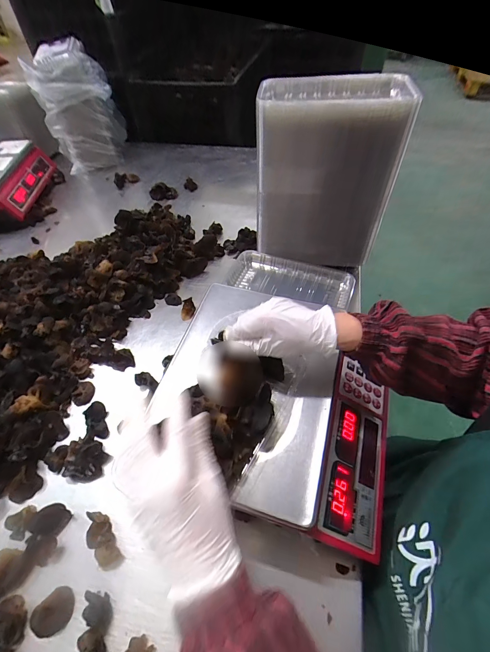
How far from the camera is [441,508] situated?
0.28m

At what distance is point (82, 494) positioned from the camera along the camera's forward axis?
0.43 meters

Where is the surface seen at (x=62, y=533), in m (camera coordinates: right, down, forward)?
(-0.236, 0.269, 0.403)

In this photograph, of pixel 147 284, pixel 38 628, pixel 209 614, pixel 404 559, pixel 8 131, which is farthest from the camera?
pixel 8 131

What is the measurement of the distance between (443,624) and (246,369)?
278 millimetres

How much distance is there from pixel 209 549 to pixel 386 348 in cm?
26.0

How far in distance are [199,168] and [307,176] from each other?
0.65 m

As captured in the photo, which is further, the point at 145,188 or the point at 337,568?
the point at 145,188

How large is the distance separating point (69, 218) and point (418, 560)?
140.3 cm

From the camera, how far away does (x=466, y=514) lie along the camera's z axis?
24.9 cm

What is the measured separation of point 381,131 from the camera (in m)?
0.56

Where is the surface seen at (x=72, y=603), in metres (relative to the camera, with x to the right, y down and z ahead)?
(-0.200, 0.323, 0.361)

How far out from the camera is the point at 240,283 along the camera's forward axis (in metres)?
0.65

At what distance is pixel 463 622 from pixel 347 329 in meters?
0.24

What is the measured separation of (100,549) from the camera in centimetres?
37.8

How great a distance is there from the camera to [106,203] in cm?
116.5

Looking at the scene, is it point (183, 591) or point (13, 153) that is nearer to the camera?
point (183, 591)

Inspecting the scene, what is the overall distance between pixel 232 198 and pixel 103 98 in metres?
0.52

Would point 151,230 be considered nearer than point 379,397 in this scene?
No

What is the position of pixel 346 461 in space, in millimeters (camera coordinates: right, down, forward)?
(125, 167, 383)

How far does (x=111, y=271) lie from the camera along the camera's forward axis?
63.5 centimetres

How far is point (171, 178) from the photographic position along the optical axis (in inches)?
40.89

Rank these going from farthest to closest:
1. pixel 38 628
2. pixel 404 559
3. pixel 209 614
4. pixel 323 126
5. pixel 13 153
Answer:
1. pixel 13 153
2. pixel 323 126
3. pixel 38 628
4. pixel 404 559
5. pixel 209 614
